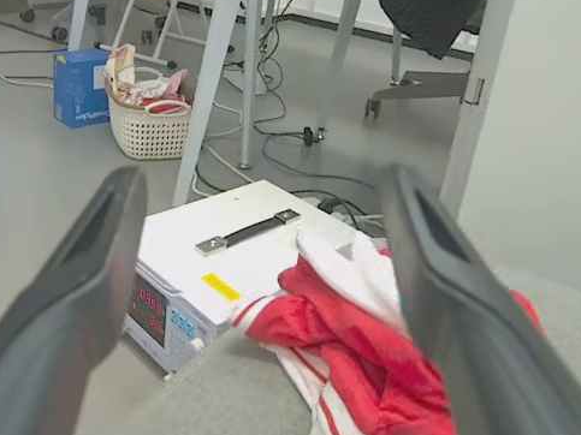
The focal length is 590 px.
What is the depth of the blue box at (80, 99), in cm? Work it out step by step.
Physical span ≈ 20.9 cm
Endpoints: (80, 51), (81, 125)
Span in the image = √((81 − 80)² + (125 − 51)²) = 74 px
Depth = focal length × physical span ÷ span in the image = 590 × 20.9 ÷ 74 = 166.6 cm
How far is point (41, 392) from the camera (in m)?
0.07
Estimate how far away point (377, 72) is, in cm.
246.9
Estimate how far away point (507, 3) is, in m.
0.68
